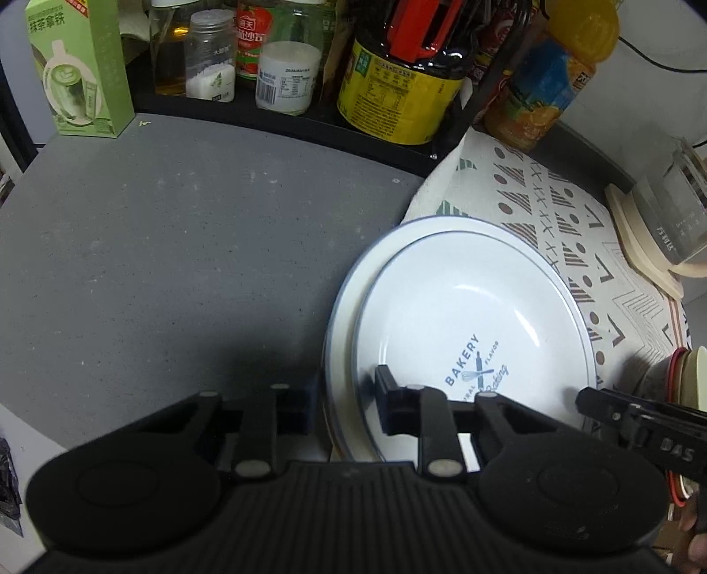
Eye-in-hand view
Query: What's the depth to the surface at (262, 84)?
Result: around 250 mm
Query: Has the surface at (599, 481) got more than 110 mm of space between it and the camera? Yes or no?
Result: no
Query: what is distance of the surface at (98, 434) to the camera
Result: around 152 mm
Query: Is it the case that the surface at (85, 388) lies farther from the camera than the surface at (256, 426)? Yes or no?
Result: yes
